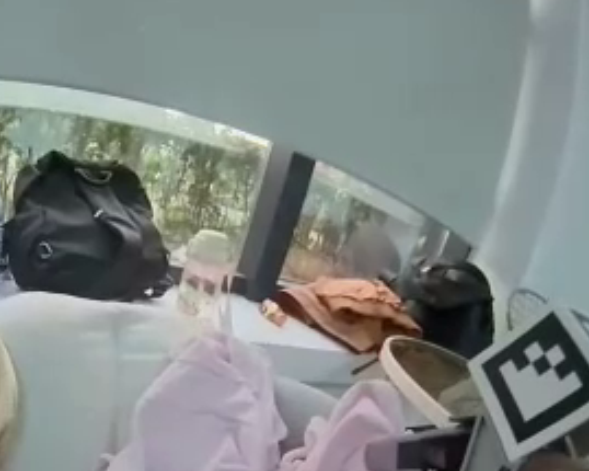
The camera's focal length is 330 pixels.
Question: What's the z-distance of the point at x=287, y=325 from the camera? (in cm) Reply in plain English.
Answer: That's 84.2 cm.

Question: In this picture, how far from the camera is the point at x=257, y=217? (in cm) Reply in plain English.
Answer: Roughly 96.5 cm.

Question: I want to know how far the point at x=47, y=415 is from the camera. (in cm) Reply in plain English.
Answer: 25.3 cm, roughly.

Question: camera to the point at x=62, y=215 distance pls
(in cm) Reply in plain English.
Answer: The point at x=62, y=215 sits about 55.6 cm away.

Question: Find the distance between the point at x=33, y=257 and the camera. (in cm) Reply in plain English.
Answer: The depth is 47.4 cm.

